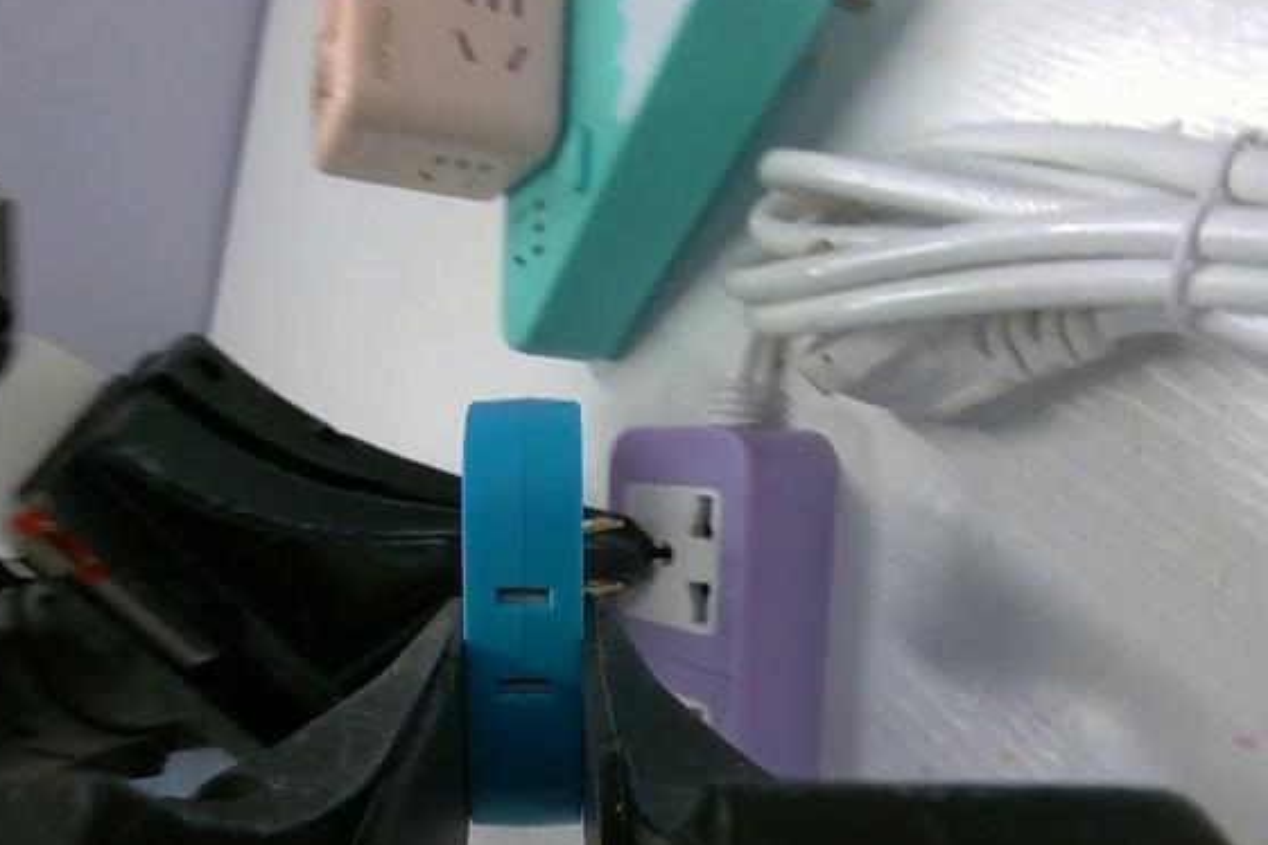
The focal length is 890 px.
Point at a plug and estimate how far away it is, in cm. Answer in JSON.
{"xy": [437, 62], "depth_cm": 21.3}
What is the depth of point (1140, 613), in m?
0.155
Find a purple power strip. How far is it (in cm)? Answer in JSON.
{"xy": [728, 624], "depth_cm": 19.6}
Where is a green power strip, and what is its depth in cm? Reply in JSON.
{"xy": [602, 220], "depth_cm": 22.3}
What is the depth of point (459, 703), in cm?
9.7
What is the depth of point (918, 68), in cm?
18.8
